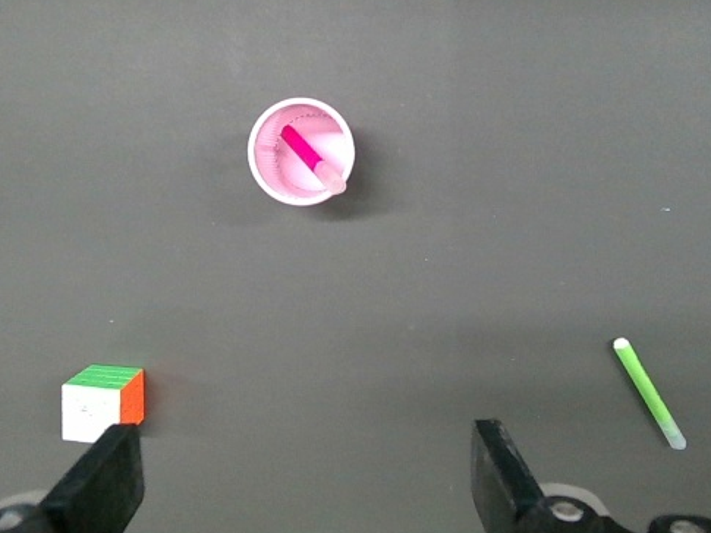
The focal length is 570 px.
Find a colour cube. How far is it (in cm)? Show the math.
Pixel: (104, 403)
Edges: (62, 404), (145, 404)
Size in pixels = 145 - 62 = 83 px
True size ~ 8.3 cm
Distance = focal length * true size / size in pixels = 570 * 8.3 / 83 = 57.0 cm
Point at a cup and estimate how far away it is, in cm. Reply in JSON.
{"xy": [283, 173], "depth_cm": 53.4}
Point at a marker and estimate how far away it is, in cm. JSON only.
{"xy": [307, 157], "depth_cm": 49.7}
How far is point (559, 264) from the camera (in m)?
0.569
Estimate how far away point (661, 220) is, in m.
0.556
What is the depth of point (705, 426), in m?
0.581
